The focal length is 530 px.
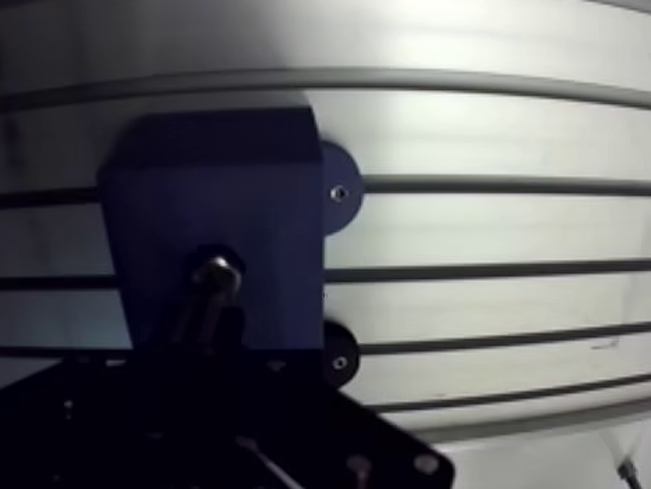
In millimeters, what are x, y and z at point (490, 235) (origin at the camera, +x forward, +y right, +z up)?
(264, 85, 5)

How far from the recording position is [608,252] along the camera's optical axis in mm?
276

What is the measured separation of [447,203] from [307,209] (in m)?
0.105

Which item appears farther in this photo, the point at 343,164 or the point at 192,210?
the point at 343,164

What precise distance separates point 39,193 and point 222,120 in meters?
0.109

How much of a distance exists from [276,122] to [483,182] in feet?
0.365

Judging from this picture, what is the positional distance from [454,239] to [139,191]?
0.525ft

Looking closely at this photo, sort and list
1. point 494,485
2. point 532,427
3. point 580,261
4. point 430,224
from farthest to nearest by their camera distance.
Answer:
point 494,485
point 532,427
point 580,261
point 430,224

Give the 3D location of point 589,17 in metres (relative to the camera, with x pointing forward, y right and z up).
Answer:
(0.210, 0.124, 0.106)

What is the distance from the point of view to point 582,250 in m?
0.273

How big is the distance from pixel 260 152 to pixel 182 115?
6.1cm

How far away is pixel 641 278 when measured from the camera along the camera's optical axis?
0.946 feet

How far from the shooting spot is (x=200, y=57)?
0.690 ft

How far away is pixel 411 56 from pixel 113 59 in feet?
0.421

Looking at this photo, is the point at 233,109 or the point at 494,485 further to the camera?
the point at 494,485

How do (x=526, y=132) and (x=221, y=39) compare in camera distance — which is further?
(x=526, y=132)

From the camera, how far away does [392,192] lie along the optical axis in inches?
9.85

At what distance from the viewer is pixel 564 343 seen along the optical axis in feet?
1.010

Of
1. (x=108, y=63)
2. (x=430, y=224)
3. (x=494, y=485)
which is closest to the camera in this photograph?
(x=108, y=63)

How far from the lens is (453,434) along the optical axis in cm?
33.7

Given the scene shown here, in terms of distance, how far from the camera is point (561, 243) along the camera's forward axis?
0.270 m

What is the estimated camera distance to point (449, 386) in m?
0.316

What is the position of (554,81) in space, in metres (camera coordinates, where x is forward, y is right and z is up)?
(0.231, 0.111, 0.079)
